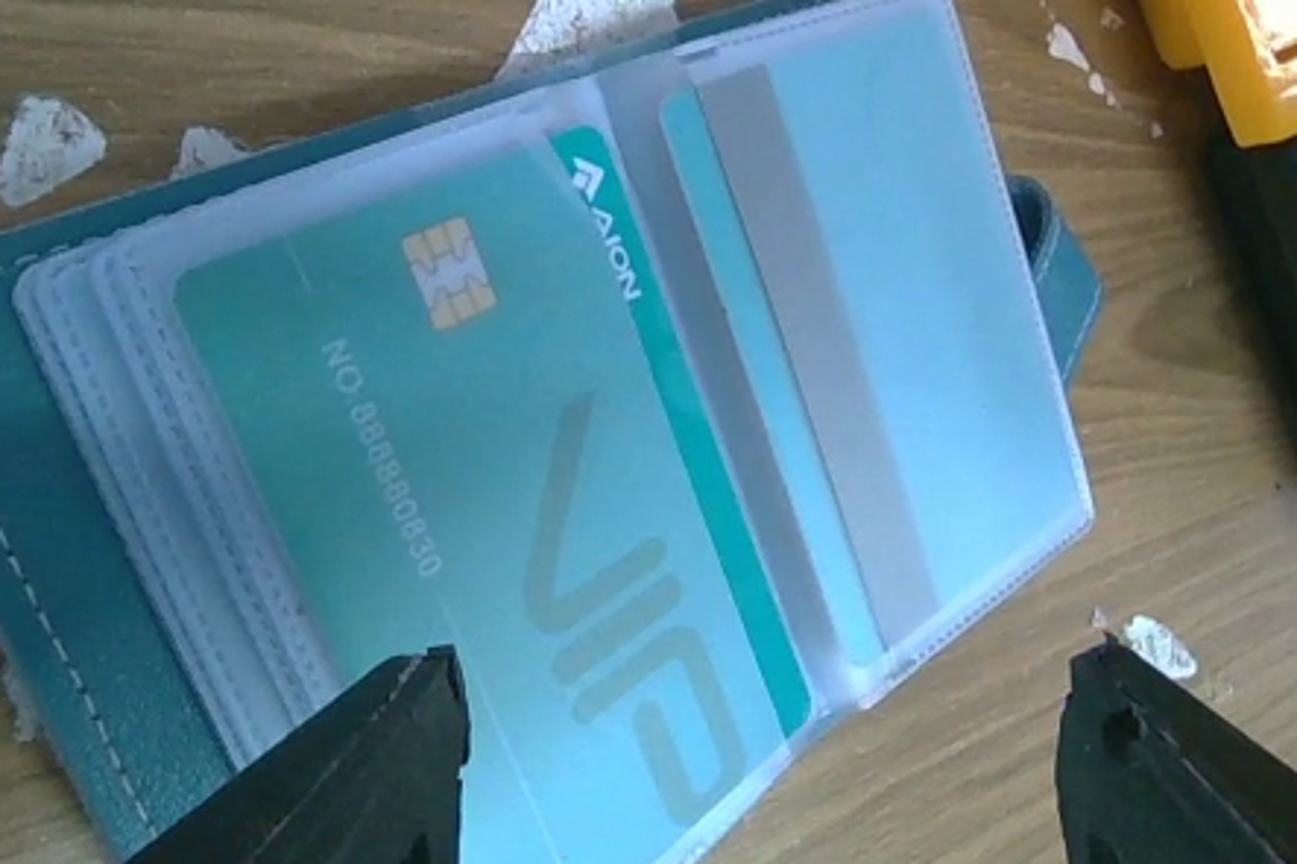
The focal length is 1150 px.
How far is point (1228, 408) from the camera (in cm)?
26.1
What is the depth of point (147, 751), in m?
0.108
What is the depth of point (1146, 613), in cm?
23.4
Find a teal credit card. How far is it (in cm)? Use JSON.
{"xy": [452, 379], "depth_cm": 12.5}
